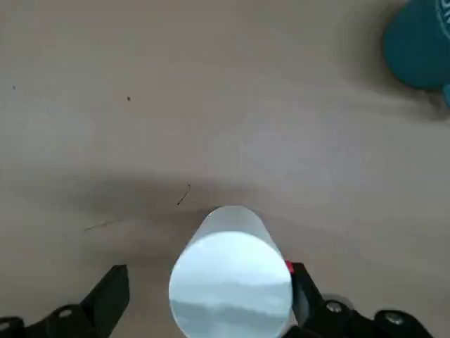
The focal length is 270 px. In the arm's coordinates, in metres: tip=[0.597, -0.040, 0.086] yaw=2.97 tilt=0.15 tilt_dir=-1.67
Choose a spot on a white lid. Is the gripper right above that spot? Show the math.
White lid: pixel (230, 278)
Going straight down, the gripper lands at: (211, 265)
Error right in the picture ≈ 0.011 m
Error up in the picture ≈ 0.004 m
Picture right, in the arm's axes = (cos(yaw), sin(yaw)) = (cos(2.97), sin(2.97)) = (-0.985, 0.171)
Picture up, in the arm's axes = (-sin(yaw), cos(yaw)) = (-0.171, -0.985)
Move = error right × picture right + error up × picture up = 0.011 × (-0.985, 0.171) + 0.004 × (-0.171, -0.985) = (-0.012, -0.002) m
New position = tip + move = (0.597, -0.040) + (-0.012, -0.002) = (0.585, -0.042) m
Length of the move = √((-0.012)² + (-0.002)²) = 0.012 m
Lined up (within 0.02 m)? 0.012 < 0.02, so yes
